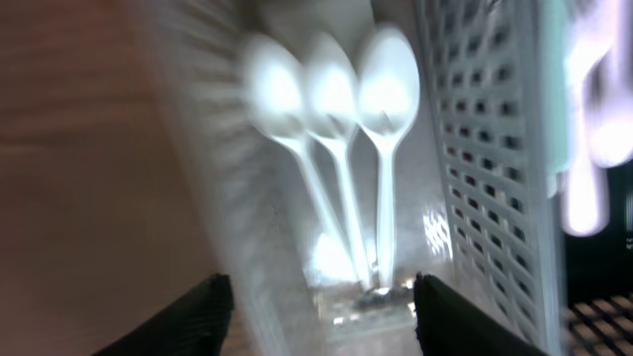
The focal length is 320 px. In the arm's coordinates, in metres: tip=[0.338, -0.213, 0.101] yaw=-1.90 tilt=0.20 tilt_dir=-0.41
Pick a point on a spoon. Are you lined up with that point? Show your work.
Spoon: at (273, 98)
Where the gripper would land: (315, 190)
Offset right in the picture ≈ -0.023 m
Offset up in the picture ≈ 0.055 m
Picture right, in the arm's axes = (cos(yaw), sin(yaw)) = (cos(-1.90), sin(-1.90)) = (-0.323, -0.946)
Picture up, in the arm's axes = (-sin(yaw), cos(yaw)) = (0.946, -0.323)
Move = offset right × picture right + offset up × picture up = -0.023 × (-0.323, -0.946) + 0.055 × (0.946, -0.323) = (0.059, 0.004) m
Goal = tip + move = (0.338, -0.213) + (0.059, 0.004) = (0.397, -0.209) m
Length of the move = √(0.059² + 0.004²) = 0.059 m
Lined up (within 0.02 m)? 0.059 ≥ 0.02, so no
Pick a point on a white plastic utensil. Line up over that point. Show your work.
White plastic utensil: at (388, 73)
Where the gripper would land: (315, 190)
Offset right in the picture ≈ 0.038 m
Offset up in the picture ≈ 0.069 m
Picture right, in the arm's axes = (cos(yaw), sin(yaw)) = (cos(-1.90), sin(-1.90)) = (-0.323, -0.946)
Picture up, in the arm's axes = (-sin(yaw), cos(yaw)) = (0.946, -0.323)
Move = offset right × picture right + offset up × picture up = 0.038 × (-0.323, -0.946) + 0.069 × (0.946, -0.323) = (0.053, -0.058) m
Goal = tip + move = (0.338, -0.213) + (0.053, -0.058) = (0.391, -0.271) m
Length of the move = √(0.053² + (-0.058)²) = 0.079 m
Lined up already (within 0.02 m)? 0.079 ≥ 0.02, so no
